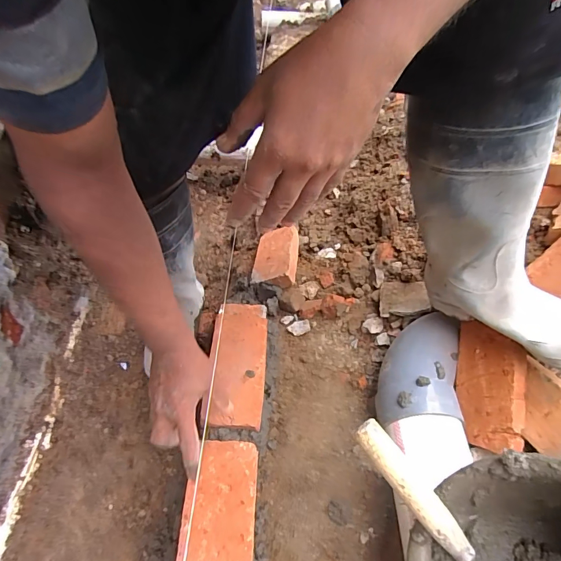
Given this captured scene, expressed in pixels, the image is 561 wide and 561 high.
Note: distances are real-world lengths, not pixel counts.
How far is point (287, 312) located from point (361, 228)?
265mm

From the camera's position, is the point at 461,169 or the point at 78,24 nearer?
the point at 78,24

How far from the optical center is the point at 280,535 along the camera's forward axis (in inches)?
22.49

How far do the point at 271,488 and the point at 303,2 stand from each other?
8.007ft

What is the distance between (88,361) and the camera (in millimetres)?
866

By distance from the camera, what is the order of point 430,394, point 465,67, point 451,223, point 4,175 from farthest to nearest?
point 4,175
point 430,394
point 451,223
point 465,67

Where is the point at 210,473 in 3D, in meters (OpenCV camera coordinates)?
(-0.095, 0.262, 0.525)

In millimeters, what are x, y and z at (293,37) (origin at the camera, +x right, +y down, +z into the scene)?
(63, -1177, 1883)

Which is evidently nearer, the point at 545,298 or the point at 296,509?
the point at 545,298

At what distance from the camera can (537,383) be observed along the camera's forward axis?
0.560 m

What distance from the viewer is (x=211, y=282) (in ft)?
3.347

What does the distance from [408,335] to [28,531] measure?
2.422 feet

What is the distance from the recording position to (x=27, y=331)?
0.792 m

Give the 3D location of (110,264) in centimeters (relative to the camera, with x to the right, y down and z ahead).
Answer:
(-16.8, -1.6, 38.4)

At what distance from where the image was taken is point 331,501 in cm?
58.7

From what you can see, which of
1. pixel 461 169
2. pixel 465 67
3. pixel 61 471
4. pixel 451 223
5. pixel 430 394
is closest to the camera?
pixel 465 67

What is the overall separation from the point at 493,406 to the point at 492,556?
21.8 centimetres

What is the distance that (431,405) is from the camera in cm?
56.9

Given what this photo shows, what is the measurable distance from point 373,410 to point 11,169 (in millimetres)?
962

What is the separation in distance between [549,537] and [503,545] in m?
0.047

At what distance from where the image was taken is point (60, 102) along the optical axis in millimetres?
262

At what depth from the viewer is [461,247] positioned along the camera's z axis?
523mm

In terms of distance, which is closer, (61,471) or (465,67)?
(465,67)
